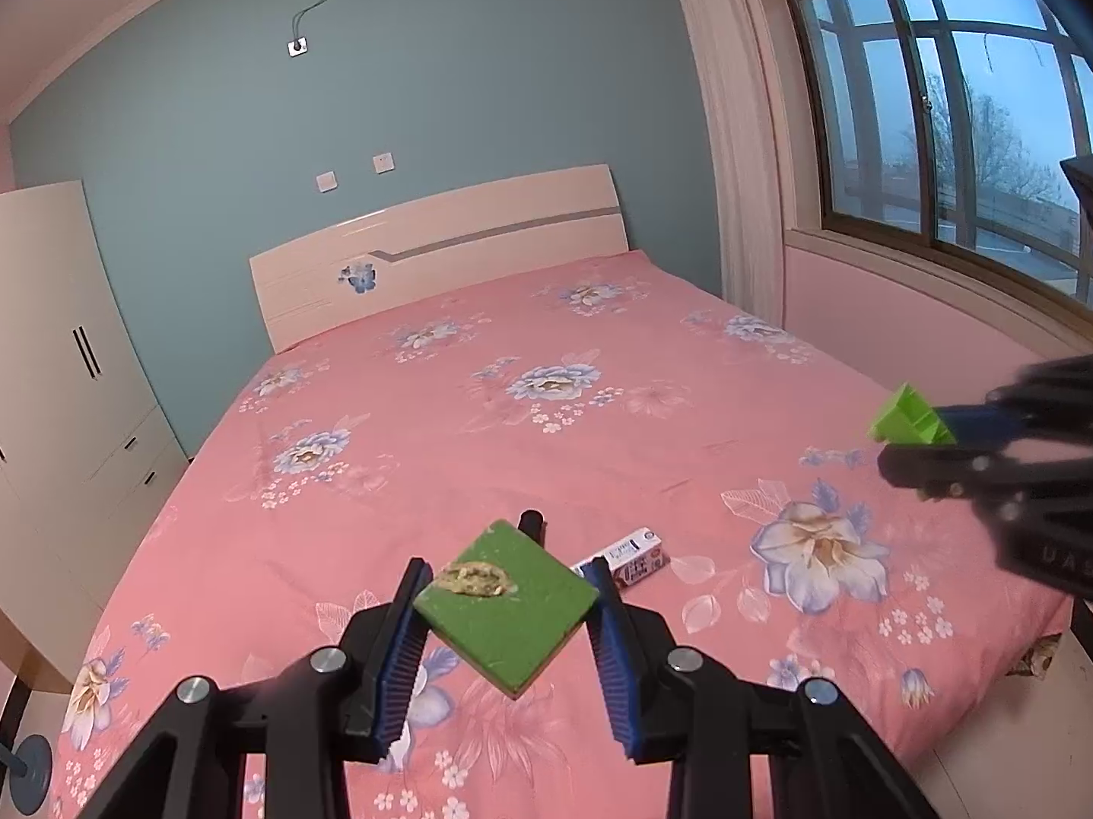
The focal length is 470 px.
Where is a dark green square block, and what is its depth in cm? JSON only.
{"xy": [504, 605], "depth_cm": 9.3}
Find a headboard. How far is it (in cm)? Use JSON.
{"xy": [458, 238], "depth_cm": 191.7}
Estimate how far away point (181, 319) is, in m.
1.896
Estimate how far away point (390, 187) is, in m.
1.793
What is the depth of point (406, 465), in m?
0.898
